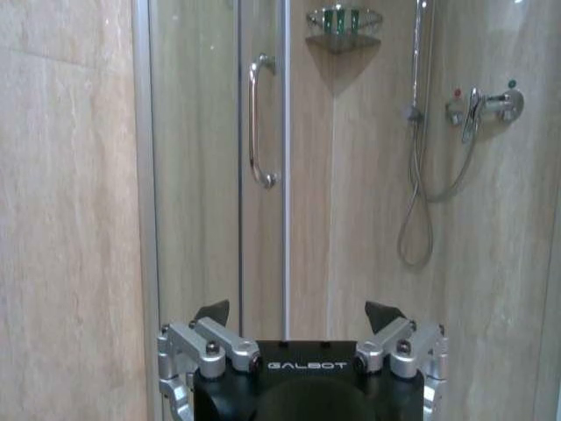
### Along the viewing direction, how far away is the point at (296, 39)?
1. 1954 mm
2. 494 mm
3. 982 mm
3

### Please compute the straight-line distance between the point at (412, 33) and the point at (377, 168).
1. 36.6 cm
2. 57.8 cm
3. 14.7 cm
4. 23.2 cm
1

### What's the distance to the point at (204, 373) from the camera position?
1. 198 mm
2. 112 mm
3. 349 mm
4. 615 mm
2

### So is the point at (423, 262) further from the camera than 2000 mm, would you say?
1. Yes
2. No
2

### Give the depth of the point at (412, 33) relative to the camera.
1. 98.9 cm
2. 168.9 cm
1

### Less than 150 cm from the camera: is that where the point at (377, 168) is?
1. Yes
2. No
1

